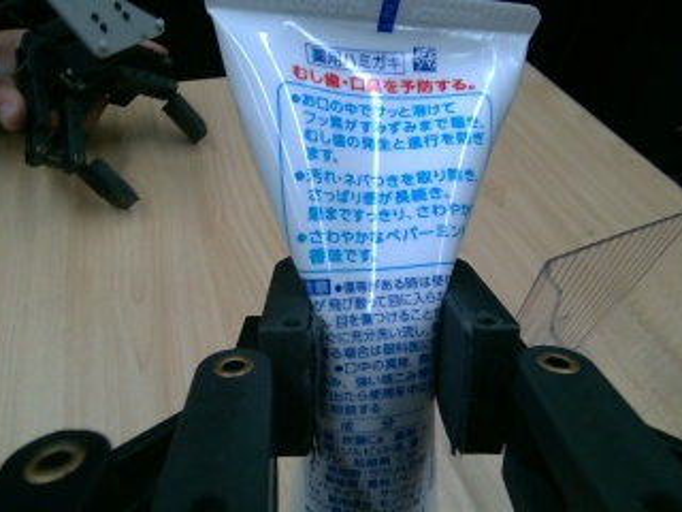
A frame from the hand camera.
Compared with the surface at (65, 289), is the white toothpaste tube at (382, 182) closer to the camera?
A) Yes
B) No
A
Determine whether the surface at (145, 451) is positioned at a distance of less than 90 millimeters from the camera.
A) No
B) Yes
B
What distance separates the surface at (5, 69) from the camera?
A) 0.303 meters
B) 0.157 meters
A
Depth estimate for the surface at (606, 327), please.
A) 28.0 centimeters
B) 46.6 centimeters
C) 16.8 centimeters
A
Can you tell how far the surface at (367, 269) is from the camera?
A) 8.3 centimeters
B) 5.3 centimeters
A
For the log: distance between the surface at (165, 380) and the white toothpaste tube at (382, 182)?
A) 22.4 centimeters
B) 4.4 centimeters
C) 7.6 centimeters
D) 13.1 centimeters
A
